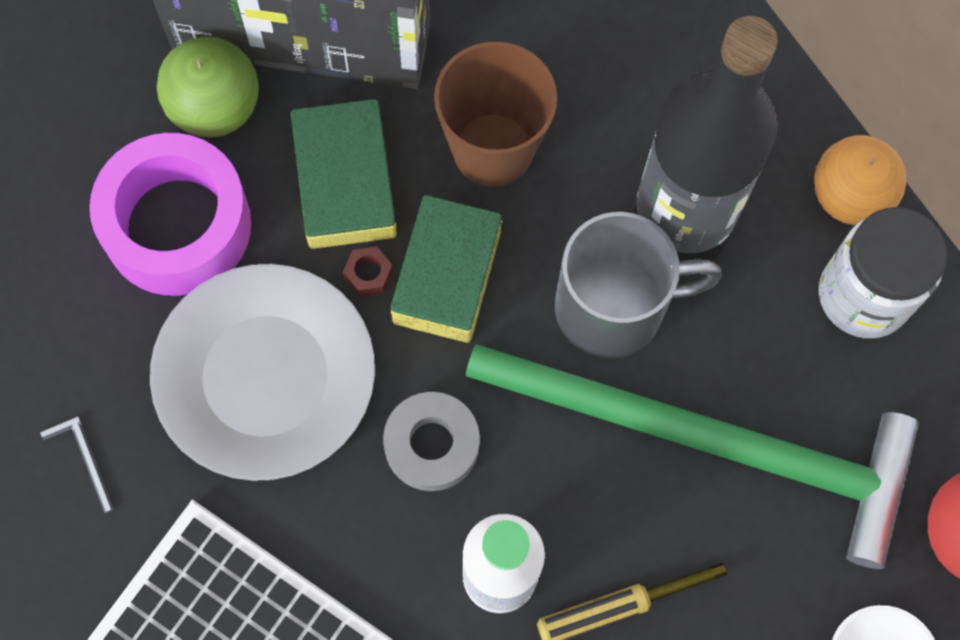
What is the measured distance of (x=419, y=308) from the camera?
1.11 meters

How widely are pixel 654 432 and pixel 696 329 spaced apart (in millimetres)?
93

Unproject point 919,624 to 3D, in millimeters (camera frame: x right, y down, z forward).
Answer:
(308, 213, 1067)

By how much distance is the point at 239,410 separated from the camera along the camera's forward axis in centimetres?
112.0

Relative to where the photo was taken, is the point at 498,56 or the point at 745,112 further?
the point at 498,56

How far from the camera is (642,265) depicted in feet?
3.77

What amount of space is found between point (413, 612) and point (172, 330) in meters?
0.27

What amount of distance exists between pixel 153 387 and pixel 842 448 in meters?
0.51

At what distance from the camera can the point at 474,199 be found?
117.6 centimetres

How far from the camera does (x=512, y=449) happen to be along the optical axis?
3.668 ft

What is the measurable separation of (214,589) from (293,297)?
222 millimetres

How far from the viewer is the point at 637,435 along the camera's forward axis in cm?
112.2

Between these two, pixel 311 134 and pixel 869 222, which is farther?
pixel 311 134

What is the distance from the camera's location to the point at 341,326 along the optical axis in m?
1.13

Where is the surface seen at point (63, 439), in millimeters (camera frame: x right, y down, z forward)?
(-305, 88, 1116)

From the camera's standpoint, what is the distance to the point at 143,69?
1.21m

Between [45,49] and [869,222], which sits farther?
[45,49]
